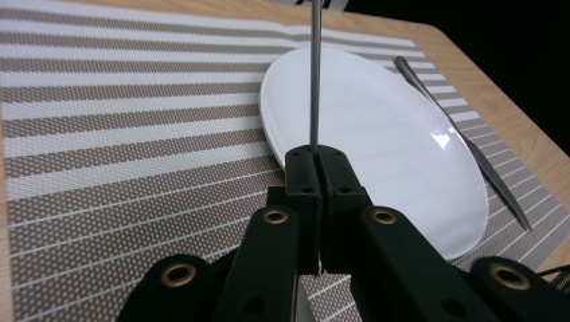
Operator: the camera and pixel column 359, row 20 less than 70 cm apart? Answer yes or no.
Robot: yes
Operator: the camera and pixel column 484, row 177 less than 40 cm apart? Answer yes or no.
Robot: yes
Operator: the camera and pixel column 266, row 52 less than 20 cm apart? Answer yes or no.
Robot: no
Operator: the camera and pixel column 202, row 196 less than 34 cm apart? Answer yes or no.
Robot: yes
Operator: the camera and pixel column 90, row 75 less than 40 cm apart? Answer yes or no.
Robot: yes
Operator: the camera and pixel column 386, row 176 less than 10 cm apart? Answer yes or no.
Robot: no
